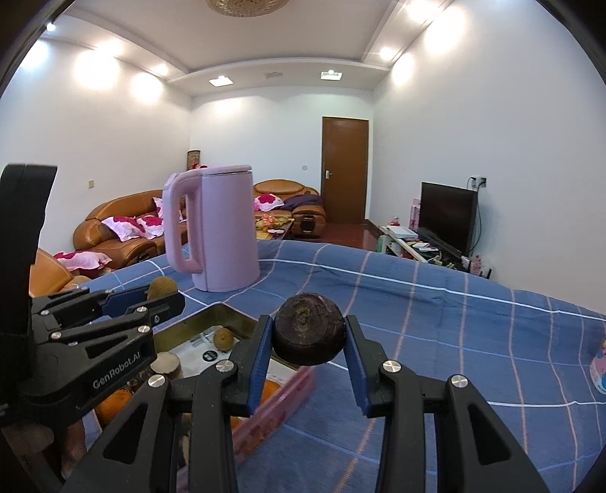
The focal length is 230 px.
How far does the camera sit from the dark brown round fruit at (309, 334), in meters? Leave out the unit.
0.1
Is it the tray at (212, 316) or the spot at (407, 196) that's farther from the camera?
spot at (407, 196)
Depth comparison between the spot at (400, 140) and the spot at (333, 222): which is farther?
spot at (333, 222)
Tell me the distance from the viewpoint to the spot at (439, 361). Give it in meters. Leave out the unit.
0.2
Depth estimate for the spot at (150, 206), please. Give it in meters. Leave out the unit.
2.5
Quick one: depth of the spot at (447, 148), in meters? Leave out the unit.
1.6
